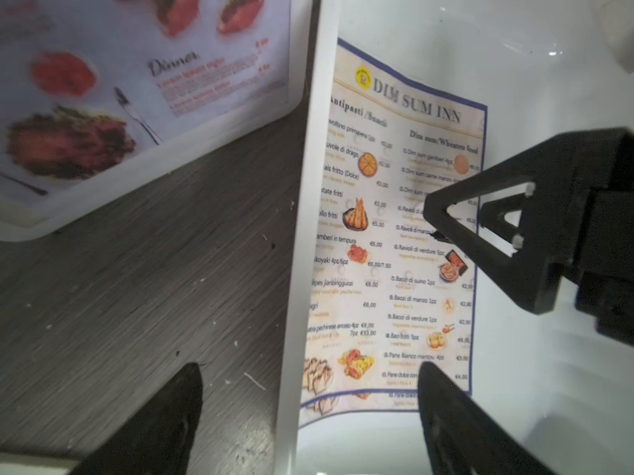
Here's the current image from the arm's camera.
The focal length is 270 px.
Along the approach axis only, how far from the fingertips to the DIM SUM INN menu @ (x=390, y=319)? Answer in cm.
7.1 cm forward.

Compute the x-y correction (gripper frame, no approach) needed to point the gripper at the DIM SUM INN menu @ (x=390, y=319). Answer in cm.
5.8 cm right; 4.3 cm down.

